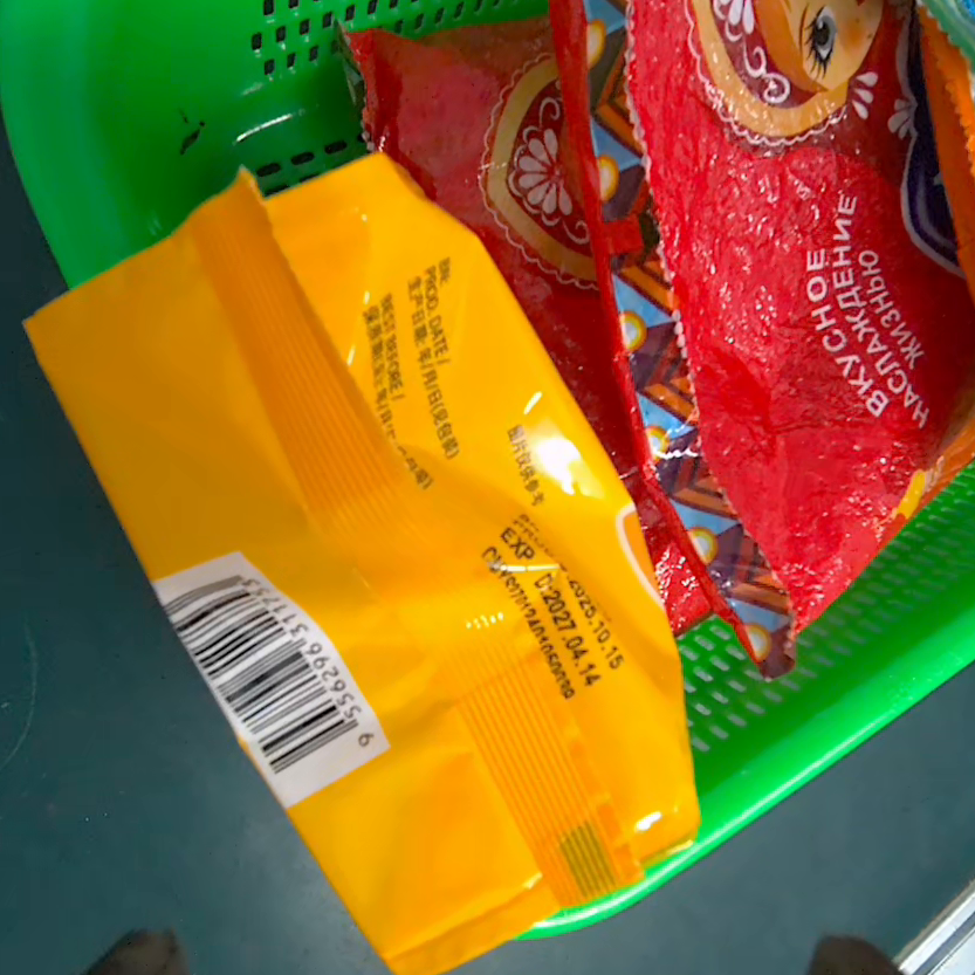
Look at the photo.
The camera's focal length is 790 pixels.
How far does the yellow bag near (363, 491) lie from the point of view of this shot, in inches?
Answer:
~4.8 in.
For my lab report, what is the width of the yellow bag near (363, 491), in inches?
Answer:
~3.0 in.
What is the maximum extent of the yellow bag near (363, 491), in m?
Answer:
~0.122 m.
